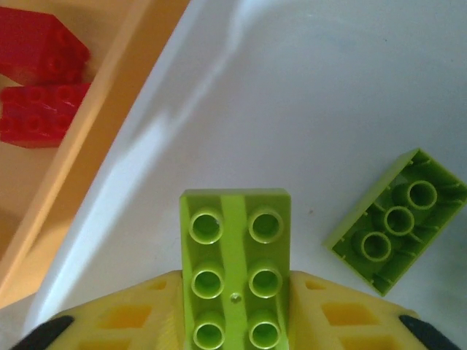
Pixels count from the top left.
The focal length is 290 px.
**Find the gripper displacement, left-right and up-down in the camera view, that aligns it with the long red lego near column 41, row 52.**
left by 4.0 in; up by 2.6 in

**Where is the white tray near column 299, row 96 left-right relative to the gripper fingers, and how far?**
right by 1.5 in

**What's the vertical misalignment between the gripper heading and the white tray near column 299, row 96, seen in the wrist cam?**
up by 1.7 in

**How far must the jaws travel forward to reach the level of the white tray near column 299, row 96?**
3.9 in

